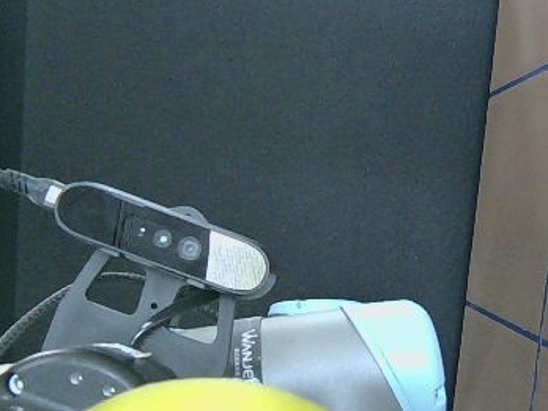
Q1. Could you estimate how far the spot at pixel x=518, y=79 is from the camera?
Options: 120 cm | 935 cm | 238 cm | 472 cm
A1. 120 cm

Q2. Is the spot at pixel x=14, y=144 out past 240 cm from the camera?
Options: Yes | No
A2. No

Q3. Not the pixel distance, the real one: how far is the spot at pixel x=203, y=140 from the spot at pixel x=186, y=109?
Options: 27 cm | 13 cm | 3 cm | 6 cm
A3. 6 cm

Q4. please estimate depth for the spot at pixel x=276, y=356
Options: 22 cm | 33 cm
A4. 33 cm

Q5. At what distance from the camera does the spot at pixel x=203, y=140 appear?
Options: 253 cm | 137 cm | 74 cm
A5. 137 cm

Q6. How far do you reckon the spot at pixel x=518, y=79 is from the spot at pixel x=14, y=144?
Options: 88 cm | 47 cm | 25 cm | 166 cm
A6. 88 cm

